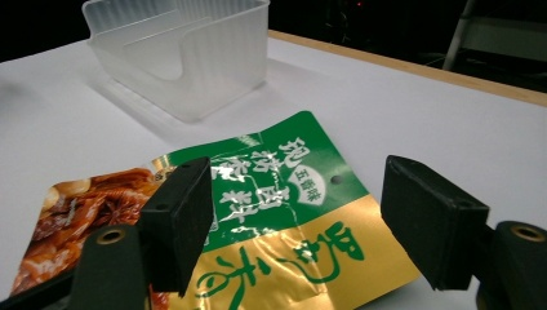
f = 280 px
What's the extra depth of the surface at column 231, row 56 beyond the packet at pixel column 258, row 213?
~9.3 cm.

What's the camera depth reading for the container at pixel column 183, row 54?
~24.4 cm.

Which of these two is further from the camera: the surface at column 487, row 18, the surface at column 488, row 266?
The surface at column 487, row 18.

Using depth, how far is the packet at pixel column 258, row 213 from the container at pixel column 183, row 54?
~15.3 cm.

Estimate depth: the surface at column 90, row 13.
~36.3 cm.

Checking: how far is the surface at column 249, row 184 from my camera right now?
~21.2 cm.

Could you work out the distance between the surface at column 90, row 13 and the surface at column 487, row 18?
~164.7 cm.

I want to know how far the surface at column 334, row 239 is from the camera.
~17.2 cm.

